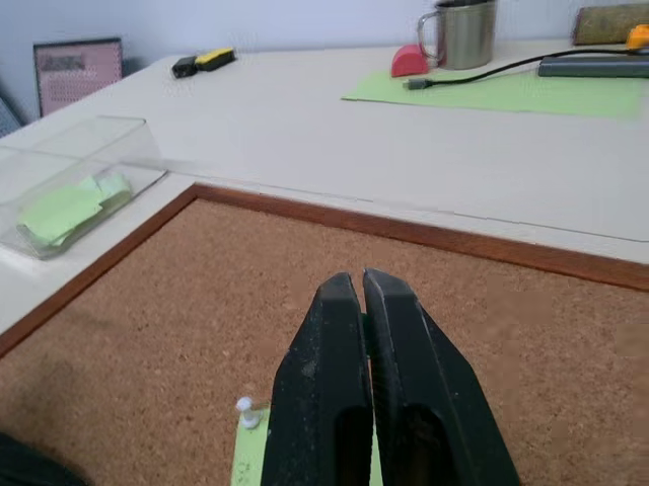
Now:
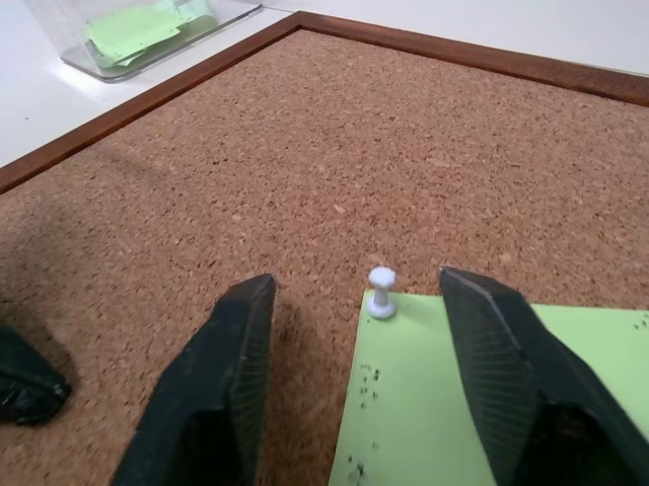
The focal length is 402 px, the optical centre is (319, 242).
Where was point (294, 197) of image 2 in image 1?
[196, 349]
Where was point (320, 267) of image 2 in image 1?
[215, 399]
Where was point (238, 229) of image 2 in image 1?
[159, 380]
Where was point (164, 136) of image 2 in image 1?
[98, 312]
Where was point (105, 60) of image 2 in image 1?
[40, 241]
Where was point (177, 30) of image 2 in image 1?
[100, 207]
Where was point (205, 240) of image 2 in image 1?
[137, 394]
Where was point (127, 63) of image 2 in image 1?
[59, 243]
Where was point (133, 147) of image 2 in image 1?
[75, 324]
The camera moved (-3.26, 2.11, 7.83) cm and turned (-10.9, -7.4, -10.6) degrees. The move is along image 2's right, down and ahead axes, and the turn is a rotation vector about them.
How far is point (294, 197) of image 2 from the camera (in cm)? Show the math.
Same point in image 1: (196, 349)
Lens distortion: small
With the camera's turn undone = (196, 349) rotated by (10.9, 7.4, 10.6) degrees = (244, 250)
Disparity in y = 250 - 197 = 53 px
Pixels from centre = 250 - 242 = 8 px
Depth = (focal length * move down - pixels from centre * move ahead) / disparity = (402 * 2.11 - 8 * 7.83) / 53 = (848.22 - 62.64) / 53 = 785.58 / 53 = 14.8 cm
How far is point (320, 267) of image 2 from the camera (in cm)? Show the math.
Same point in image 1: (215, 399)
Lens distortion: small
With the camera's turn undone = (215, 399) rotated by (10.9, 7.4, 10.6) degrees = (254, 298)
Disparity in x = 254 - 320 = -66 px
Pixels from centre = 254 - 319 = -65 px
Depth = (focal length * move right - pixels from centre * move ahead) / disparity = (402 * (-3.26) - (-65) * 7.83) / (-66) = (-1310.52 - (-508.95)) / (-66) = -801.57 / (-66) = 12.1 cm
